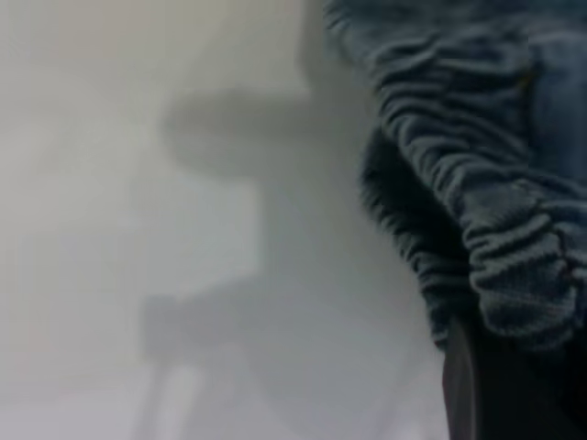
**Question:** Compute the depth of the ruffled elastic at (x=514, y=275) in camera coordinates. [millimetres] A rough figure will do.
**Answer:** 109

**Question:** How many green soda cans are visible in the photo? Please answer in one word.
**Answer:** Zero

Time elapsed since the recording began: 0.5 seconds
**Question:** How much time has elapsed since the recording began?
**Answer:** The time elapsed since the recording began is 0.5 seconds.

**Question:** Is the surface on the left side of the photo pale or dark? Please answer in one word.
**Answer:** Pale

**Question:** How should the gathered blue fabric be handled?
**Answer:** Grasp a fold of the fabric gently and lift it slowly so that it does not snag or stretch.

